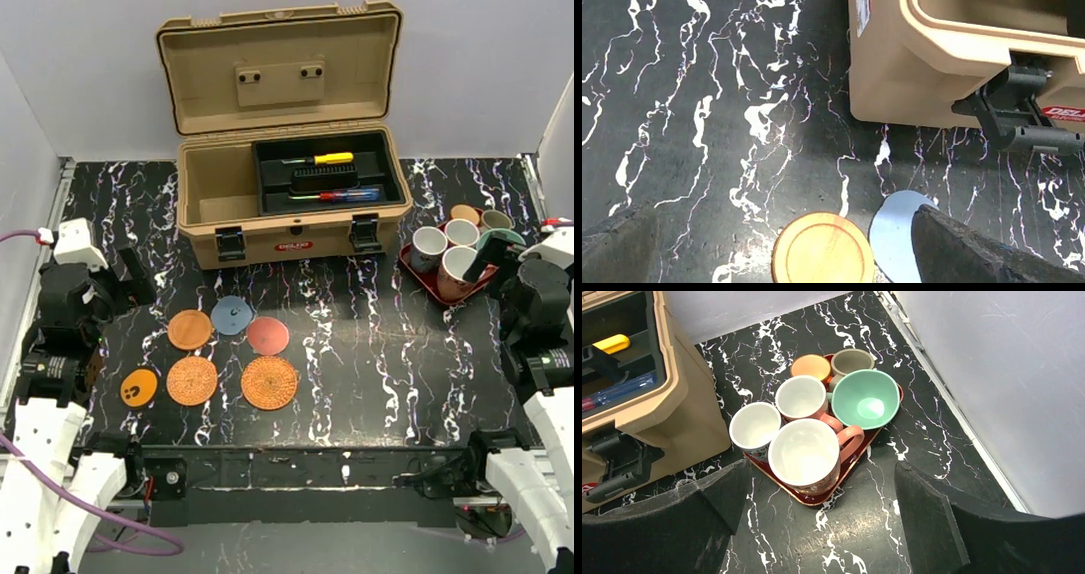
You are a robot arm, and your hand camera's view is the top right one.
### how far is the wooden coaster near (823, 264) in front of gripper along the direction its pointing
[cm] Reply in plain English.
The fingertips would come level with the wooden coaster near (823, 264) after a forward move of 9 cm.

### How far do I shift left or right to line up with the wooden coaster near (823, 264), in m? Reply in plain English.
The lateral move that lines the hand up with the wooden coaster near (823, 264) is 0.03 m right.

